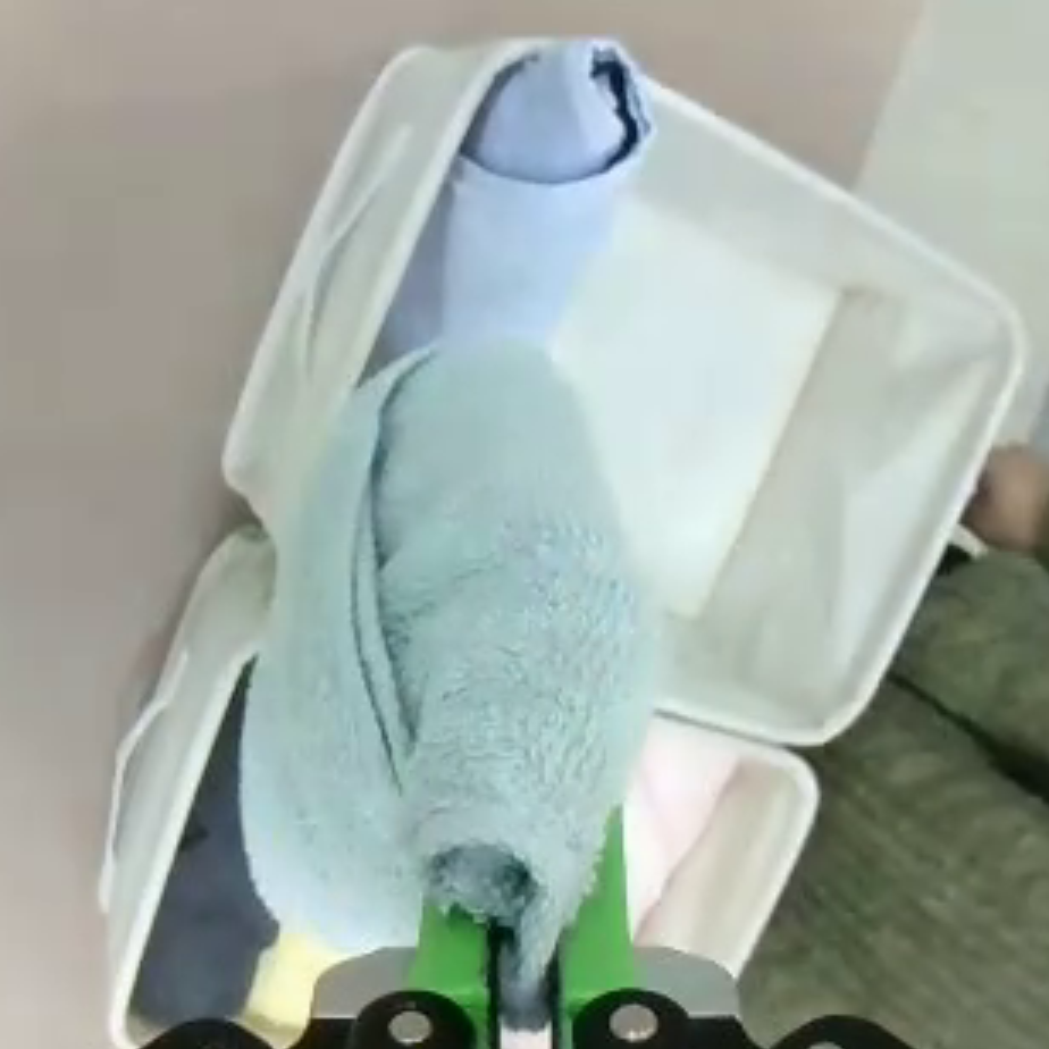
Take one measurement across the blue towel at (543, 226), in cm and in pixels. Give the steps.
True size ≈ 5.8 cm
Endpoints: (448, 184), (597, 251)
Size in pixels = √((597 - 448)² + (251 - 184)²) = 163 px
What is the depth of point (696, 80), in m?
0.569
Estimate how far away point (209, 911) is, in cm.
50.6
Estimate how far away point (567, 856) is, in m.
0.127
